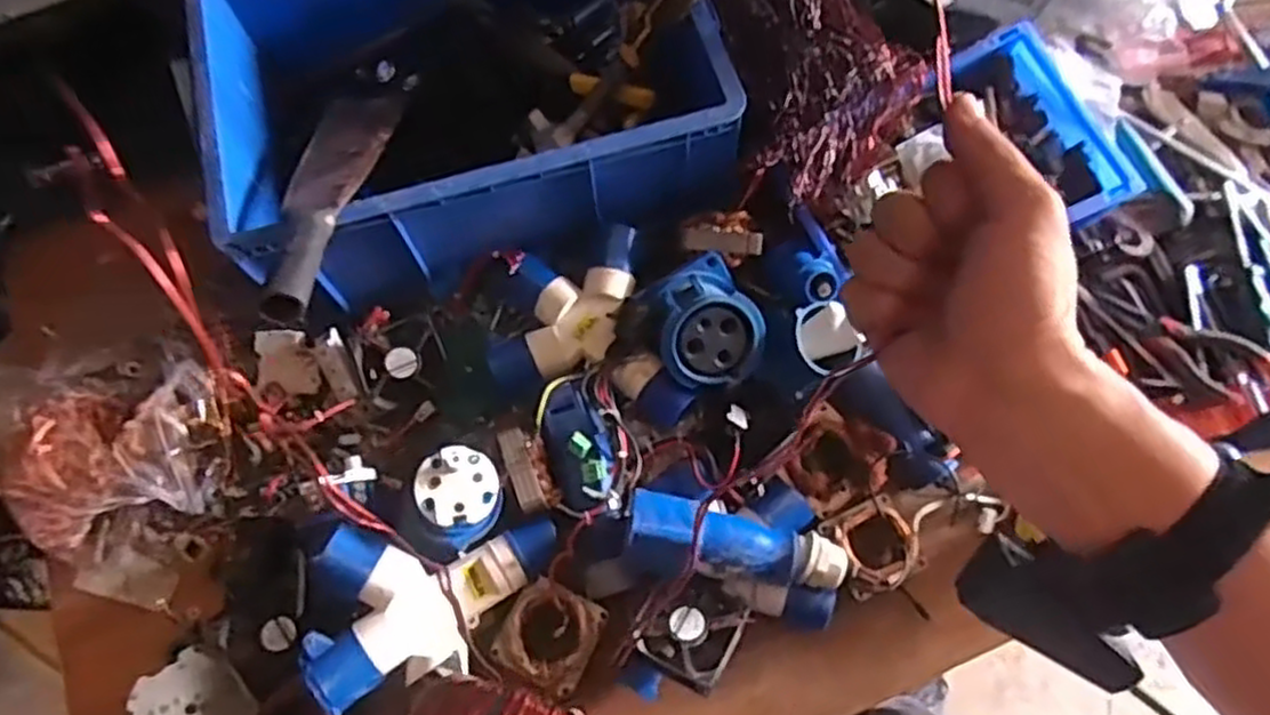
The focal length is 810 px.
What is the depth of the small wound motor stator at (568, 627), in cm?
70.2
